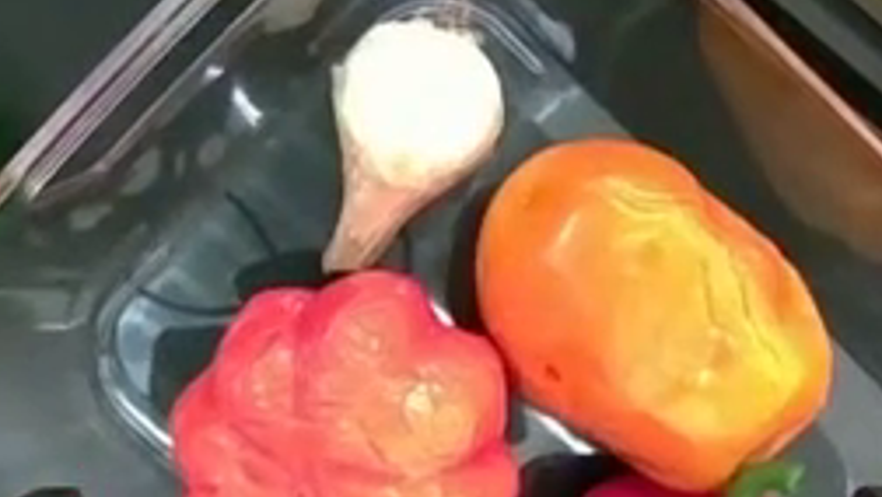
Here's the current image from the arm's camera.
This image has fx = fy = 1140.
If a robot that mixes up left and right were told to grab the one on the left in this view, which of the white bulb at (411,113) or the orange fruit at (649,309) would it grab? The orange fruit.
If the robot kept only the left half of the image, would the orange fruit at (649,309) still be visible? No.
